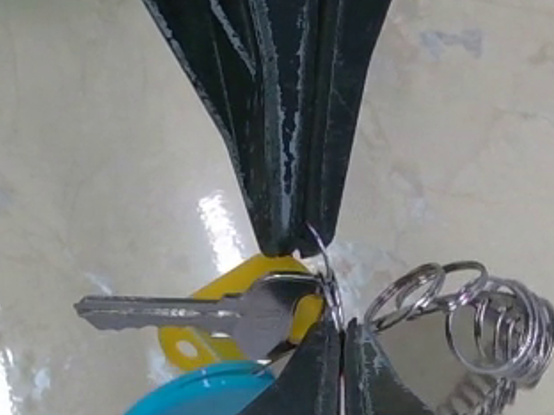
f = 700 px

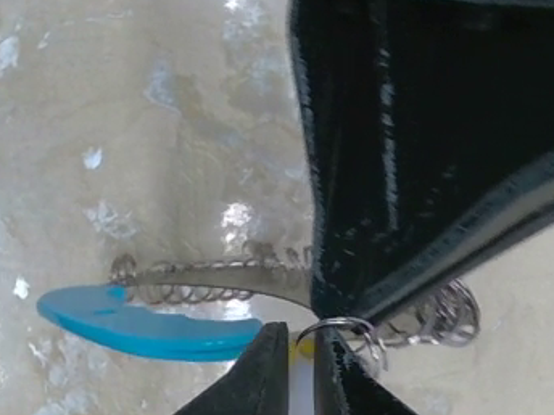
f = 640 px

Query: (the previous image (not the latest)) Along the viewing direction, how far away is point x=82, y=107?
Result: Roughly 0.525 m.
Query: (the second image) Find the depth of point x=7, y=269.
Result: Depth: 0.301 m.
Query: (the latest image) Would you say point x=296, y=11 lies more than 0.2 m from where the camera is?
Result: No
